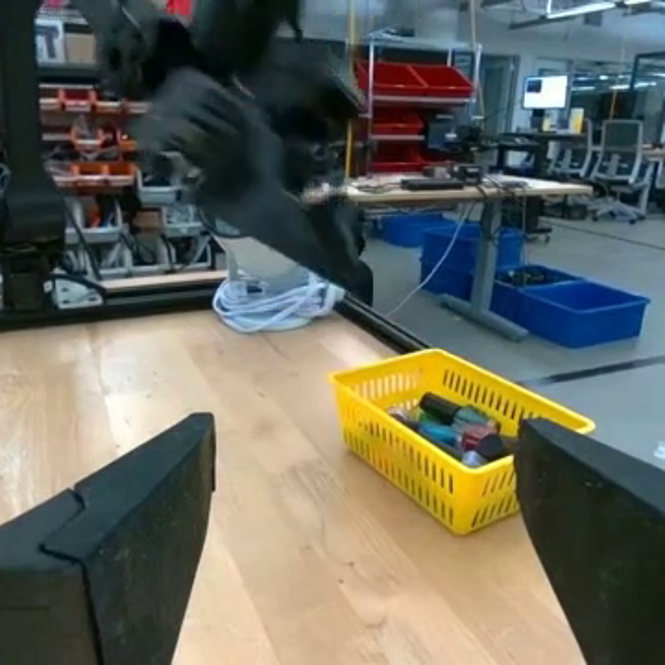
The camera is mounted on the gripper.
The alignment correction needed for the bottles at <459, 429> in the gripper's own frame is 96 mm right and 149 mm down.
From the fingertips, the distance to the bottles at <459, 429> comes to 320 mm.
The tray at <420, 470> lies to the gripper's right.
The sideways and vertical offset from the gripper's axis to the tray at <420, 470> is 62 mm right and 152 mm down.
